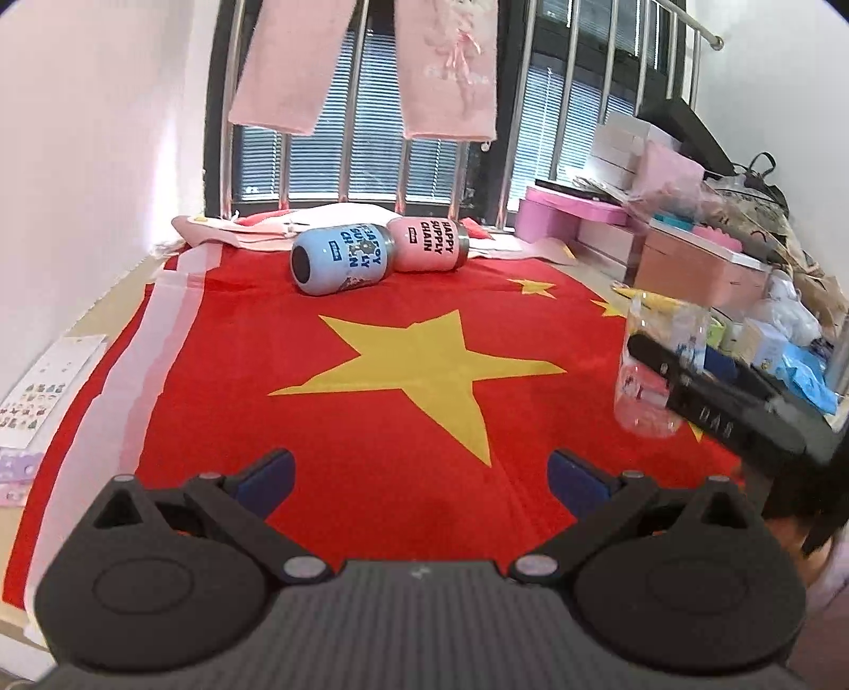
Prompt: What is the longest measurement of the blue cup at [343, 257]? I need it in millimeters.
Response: approximately 127 mm

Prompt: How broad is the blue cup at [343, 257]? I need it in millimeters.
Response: approximately 76 mm

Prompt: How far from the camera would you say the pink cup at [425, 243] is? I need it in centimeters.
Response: approximately 53.7 cm

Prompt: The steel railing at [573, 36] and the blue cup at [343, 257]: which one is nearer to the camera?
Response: the blue cup

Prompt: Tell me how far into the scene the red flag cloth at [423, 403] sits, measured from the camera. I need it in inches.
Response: approximately 11.6 in

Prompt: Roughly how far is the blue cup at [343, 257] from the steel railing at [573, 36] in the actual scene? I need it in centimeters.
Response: approximately 88.1 cm

